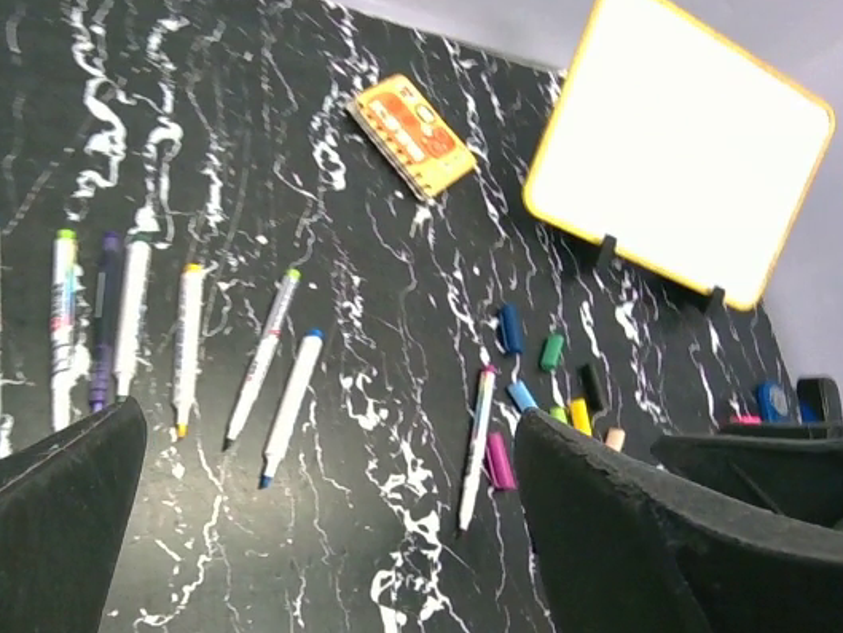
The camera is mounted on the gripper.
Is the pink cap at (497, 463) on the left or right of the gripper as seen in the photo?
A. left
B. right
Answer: B. right
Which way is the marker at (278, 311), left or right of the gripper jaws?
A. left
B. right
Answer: A. left
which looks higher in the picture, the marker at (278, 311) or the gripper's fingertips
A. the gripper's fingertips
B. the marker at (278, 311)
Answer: B. the marker at (278, 311)
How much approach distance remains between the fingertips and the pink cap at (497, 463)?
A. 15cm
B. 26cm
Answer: A. 15cm
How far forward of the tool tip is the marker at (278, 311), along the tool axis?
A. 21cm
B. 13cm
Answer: A. 21cm
